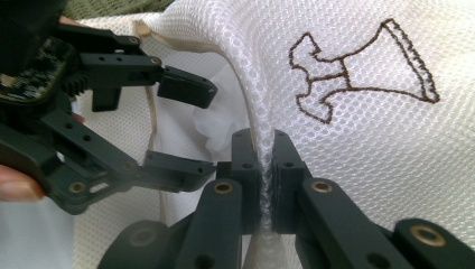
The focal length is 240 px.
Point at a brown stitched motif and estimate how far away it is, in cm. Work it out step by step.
Position in the image: (332, 75)
Opposite edges: (305, 80), (420, 58)
Size in the image = sqrt((420 - 305)**2 + (80 - 58)**2) = 117 px
Actual size ~ 8.1 cm
Depth = focal length * actual size / size in the image = 240 * 8.1 / 117 = 16.6 cm
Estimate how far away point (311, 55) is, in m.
0.16
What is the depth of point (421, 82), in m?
0.16
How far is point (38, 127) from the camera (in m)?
0.11
